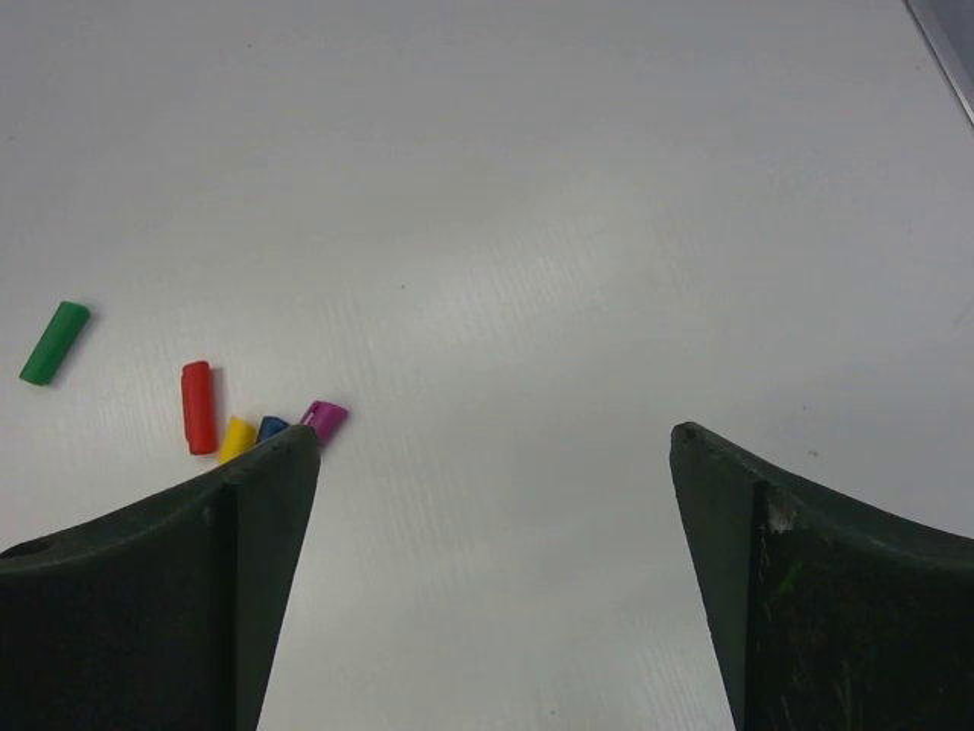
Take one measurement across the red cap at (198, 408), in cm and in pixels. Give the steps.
Physical span ~ 4.1 cm
Edges: (195, 363), (202, 452)
Span in pixels = sqrt((202 - 195)**2 + (452 - 363)**2) = 89 px
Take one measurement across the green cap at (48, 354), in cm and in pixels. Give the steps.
Physical span ~ 4.1 cm
Edges: (32, 383), (78, 304)
Span in pixels = sqrt((78 - 32)**2 + (383 - 304)**2) = 91 px
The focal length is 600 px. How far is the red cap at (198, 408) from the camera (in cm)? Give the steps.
Depth = focal length * physical span / span in pixels = 600 * 4.1 / 89 = 27.6 cm
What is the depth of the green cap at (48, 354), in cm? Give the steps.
Depth = focal length * physical span / span in pixels = 600 * 4.1 / 91 = 27.0 cm
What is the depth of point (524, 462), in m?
0.265
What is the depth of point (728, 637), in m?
0.114
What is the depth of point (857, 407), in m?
0.266
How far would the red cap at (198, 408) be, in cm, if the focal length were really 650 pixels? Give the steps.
Depth = focal length * physical span / span in pixels = 650 * 4.1 / 89 = 29.9 cm
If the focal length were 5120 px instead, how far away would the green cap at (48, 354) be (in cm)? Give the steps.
Depth = focal length * physical span / span in pixels = 5120 * 4.1 / 91 = 230.7 cm
